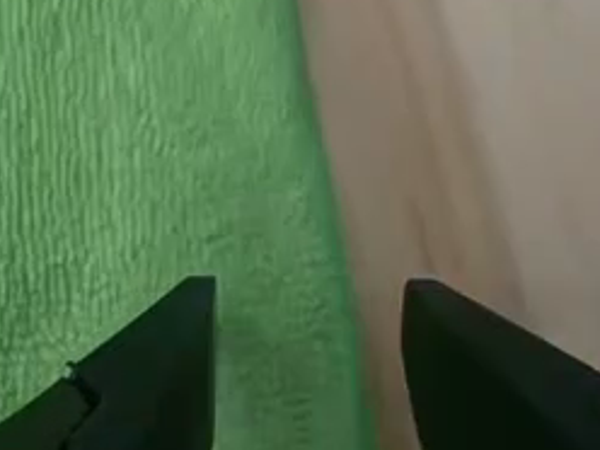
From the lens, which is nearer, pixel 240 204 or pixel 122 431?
pixel 122 431

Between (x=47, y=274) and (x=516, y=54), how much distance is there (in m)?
0.084

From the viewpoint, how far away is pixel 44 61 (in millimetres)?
120

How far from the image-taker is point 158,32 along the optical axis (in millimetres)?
124

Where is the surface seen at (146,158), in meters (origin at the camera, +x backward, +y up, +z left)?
(-0.120, 0.010, 0.024)

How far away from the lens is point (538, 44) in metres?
0.134

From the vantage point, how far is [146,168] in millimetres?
120

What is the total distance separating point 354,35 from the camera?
0.423ft

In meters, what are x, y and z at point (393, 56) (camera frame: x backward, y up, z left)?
(-0.130, 0.028, -0.015)

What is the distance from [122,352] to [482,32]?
85 mm

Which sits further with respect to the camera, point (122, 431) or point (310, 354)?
point (310, 354)

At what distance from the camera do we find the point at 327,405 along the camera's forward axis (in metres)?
0.119

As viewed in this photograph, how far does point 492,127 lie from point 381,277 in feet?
0.103

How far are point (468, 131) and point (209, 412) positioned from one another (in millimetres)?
64

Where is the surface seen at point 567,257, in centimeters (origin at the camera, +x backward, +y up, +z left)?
(-12.9, -0.5, -4.2)

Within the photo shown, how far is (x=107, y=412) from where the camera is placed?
6.7cm

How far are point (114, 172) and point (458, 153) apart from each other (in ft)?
0.181

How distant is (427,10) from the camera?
0.433 feet

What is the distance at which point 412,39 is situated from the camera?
131mm

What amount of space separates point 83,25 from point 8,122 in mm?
20
